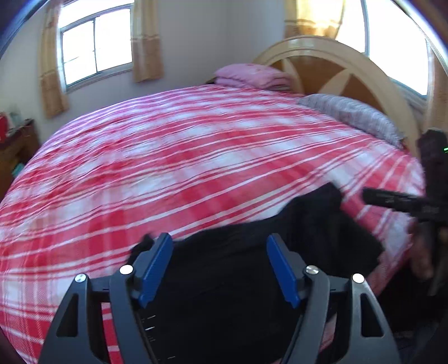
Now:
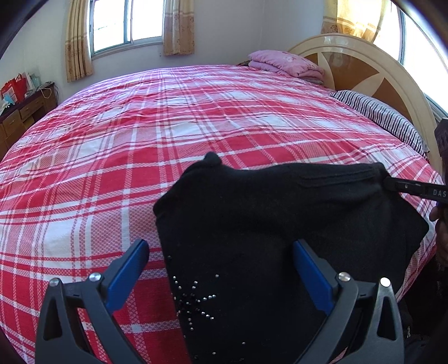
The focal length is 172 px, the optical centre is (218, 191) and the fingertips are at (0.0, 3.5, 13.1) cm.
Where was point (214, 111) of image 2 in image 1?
[173, 159]
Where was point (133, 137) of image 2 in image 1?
[106, 199]
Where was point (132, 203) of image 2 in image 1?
[112, 263]
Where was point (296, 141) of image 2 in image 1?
[246, 181]
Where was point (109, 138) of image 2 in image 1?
[87, 200]
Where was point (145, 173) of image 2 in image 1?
[118, 236]
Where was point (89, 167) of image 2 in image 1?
[77, 230]
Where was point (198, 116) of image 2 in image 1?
[159, 167]
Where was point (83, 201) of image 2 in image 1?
[79, 261]
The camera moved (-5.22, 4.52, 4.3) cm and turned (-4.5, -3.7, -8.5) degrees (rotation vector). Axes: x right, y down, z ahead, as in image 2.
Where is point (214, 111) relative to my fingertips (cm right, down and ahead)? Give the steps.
Match in image 1: (173, 159)
Lens distortion: too large to triangulate
Estimated depth ≈ 30.6 cm
Right of the camera ≈ -0.9 cm
Down from the camera ≈ -15.3 cm
From the fingertips = (right, down, depth) - fingertips = (-0.9, -15.3, 30.6) - (0.0, 3.5, 13.1) = (-0.9, -18.8, 17.5) cm
Between the fingers? no
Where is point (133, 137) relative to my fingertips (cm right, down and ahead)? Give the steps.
Match in image 1: (106, 199)
Lens distortion: too large to triangulate
Estimated depth ≈ 22.5 cm
Right of the camera ≈ -12.7 cm
Down from the camera ≈ -7.9 cm
From the fingertips = (right, down, depth) - fingertips = (-12.7, -7.9, 22.5) - (0.0, 3.5, 13.1) = (-12.7, -11.4, 9.4) cm
Between the fingers? no
